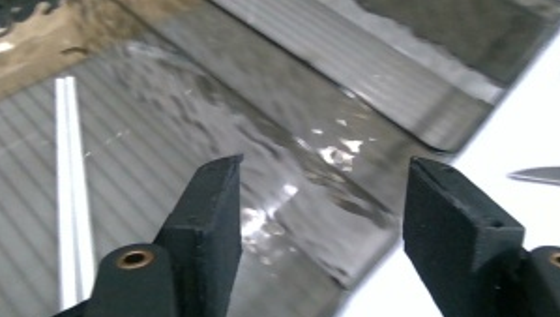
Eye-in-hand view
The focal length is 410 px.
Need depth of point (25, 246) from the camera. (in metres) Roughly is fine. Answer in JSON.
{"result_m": 0.21}

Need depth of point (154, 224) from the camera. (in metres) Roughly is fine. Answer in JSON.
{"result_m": 0.22}

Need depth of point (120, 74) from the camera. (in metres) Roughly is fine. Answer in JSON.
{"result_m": 0.27}

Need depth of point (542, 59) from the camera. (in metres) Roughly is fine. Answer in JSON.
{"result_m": 0.36}

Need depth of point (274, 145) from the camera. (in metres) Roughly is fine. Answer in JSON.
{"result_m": 0.19}

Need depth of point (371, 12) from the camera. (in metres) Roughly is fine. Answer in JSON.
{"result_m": 0.35}

